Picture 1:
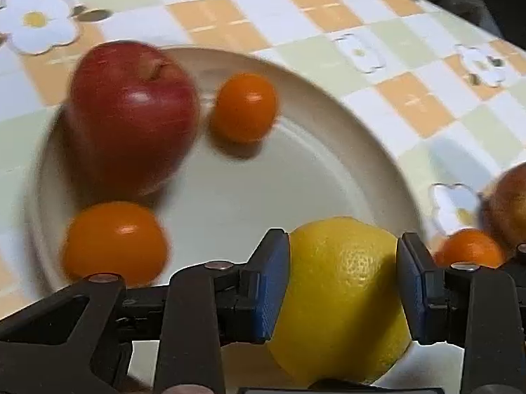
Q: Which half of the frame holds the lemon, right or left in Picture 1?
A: right
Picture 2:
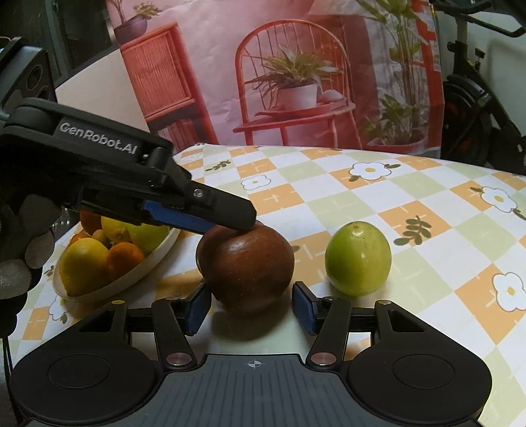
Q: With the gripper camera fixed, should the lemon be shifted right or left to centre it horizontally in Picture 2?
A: right
